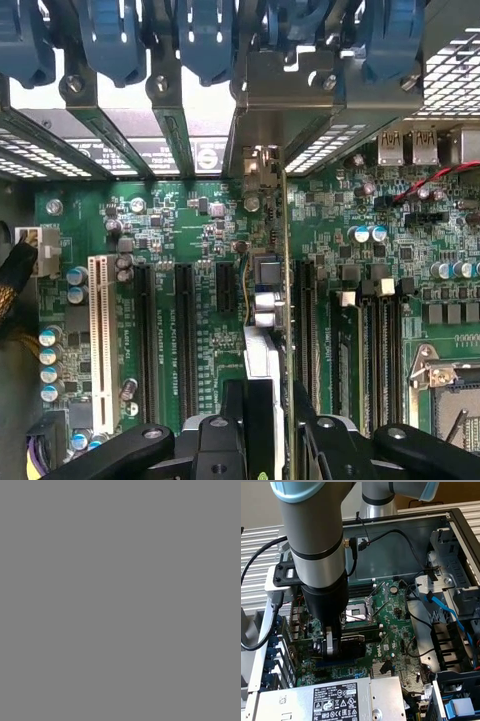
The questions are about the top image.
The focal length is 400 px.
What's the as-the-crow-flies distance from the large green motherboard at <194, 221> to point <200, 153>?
5.4cm.
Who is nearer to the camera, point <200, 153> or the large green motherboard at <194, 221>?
Point <200, 153>.
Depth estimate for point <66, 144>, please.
12.9cm.
